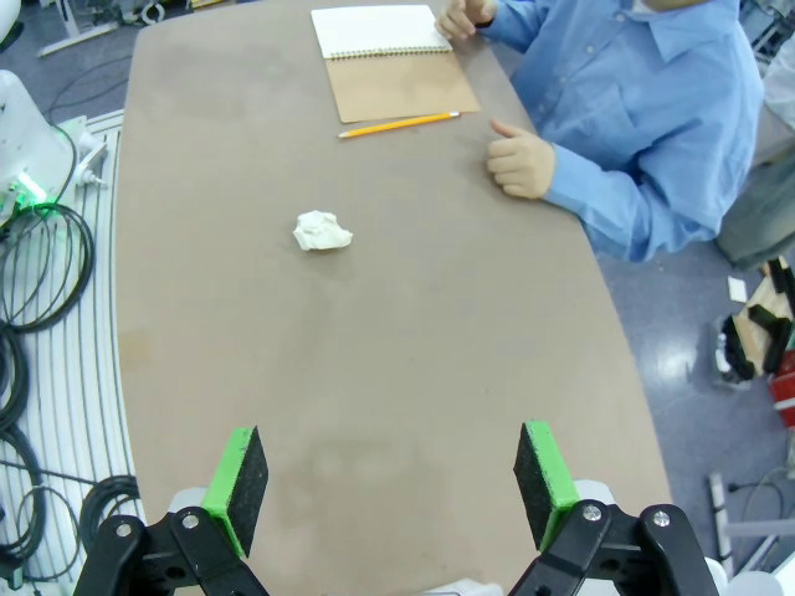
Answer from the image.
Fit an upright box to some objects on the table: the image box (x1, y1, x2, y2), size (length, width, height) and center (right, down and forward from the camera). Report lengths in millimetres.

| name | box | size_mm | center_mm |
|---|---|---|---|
| crumpled white paper | [293, 210, 353, 251] | [62, 45, 20] | [-85, -76, 504] |

